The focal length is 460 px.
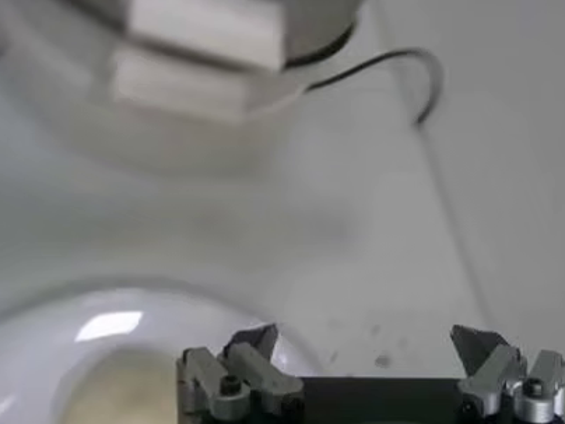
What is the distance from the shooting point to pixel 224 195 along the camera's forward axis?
408 millimetres

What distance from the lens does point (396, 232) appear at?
0.45 m

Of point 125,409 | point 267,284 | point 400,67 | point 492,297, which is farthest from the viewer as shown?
point 400,67

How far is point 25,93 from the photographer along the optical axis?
1.294ft

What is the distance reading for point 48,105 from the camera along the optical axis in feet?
1.30

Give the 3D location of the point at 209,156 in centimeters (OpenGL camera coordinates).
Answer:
(-6.3, 4.9, -41.9)

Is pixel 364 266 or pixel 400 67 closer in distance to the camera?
pixel 364 266

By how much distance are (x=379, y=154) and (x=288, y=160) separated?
0.10 m

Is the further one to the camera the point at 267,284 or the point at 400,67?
the point at 400,67

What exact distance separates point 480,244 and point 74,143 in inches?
15.63

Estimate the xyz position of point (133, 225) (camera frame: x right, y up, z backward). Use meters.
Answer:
(-0.114, -0.011, -0.374)

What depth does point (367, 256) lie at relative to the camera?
426mm

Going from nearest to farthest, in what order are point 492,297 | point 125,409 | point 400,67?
point 125,409 → point 492,297 → point 400,67

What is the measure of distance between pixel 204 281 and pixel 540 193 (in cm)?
35.8

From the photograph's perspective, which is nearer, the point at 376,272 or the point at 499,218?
the point at 376,272

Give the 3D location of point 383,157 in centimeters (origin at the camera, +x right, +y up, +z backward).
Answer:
(10.9, 5.8, -48.1)

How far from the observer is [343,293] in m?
0.40

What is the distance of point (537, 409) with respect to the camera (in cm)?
13.3

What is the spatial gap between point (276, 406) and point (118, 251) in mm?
249

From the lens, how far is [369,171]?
1.538ft

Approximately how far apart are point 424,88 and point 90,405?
18.48 inches

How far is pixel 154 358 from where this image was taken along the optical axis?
1.096 ft

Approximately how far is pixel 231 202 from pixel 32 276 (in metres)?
0.15
